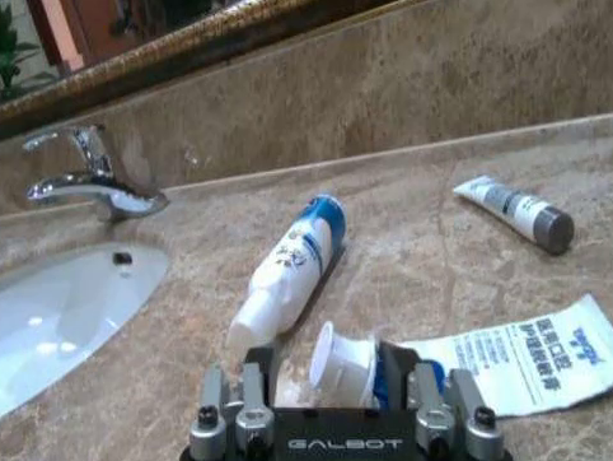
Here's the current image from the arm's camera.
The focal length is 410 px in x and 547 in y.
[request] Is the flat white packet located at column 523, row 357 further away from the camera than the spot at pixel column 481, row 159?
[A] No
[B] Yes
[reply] A
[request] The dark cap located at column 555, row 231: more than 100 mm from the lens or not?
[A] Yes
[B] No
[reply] A
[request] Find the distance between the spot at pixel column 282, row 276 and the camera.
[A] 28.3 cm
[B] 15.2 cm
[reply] A
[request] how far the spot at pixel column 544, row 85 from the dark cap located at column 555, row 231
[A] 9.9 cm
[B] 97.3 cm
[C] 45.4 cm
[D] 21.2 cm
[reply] D
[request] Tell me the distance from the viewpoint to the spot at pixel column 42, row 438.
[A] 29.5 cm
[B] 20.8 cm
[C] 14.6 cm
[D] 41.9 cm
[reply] A
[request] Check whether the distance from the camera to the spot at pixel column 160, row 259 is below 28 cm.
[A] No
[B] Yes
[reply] A
